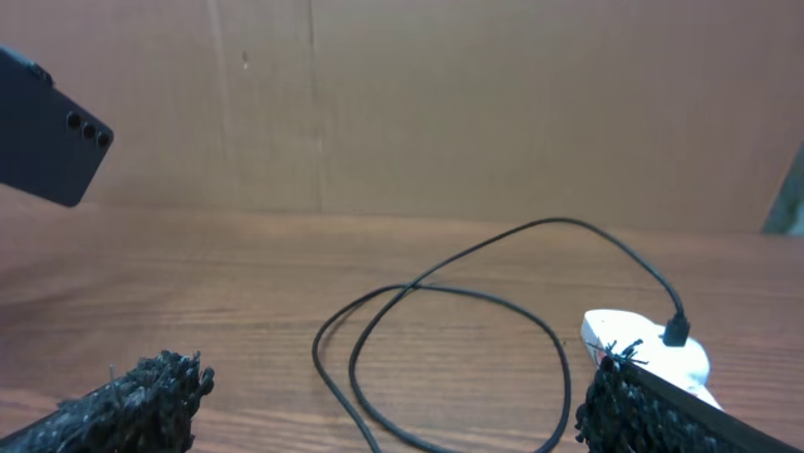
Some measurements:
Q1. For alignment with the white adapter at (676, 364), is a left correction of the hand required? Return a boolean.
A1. false

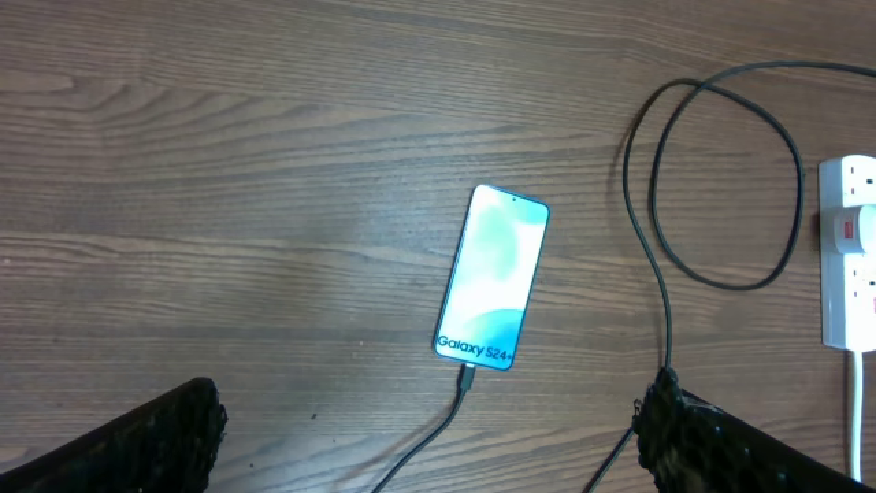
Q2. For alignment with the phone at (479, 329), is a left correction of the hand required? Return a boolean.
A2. false

